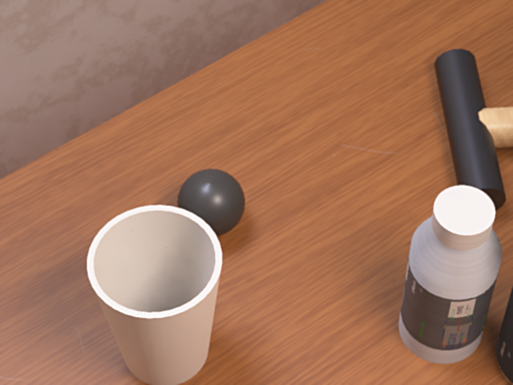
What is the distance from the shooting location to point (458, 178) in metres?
0.782

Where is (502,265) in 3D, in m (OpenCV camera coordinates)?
(0.143, 0.043, 0.763)

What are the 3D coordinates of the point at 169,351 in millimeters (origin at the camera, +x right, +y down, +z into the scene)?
(-45, 82, 678)

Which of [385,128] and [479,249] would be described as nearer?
[479,249]

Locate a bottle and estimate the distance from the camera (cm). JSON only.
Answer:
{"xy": [450, 277], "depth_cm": 66.0}

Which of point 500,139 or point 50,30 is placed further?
point 50,30

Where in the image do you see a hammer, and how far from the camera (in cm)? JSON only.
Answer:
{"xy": [472, 124], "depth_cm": 79.2}

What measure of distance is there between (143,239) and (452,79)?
23.9 cm

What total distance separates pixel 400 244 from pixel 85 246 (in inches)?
7.31

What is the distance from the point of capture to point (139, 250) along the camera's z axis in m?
0.698

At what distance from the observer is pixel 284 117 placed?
0.831 meters

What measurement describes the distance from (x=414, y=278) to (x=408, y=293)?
21 millimetres

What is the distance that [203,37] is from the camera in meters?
1.298

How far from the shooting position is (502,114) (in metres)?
0.798

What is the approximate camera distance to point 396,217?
784 mm

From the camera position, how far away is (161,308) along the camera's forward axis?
73.8cm

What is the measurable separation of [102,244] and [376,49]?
278 mm

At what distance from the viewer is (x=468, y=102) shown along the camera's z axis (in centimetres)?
80.3

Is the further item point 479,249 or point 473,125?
point 473,125
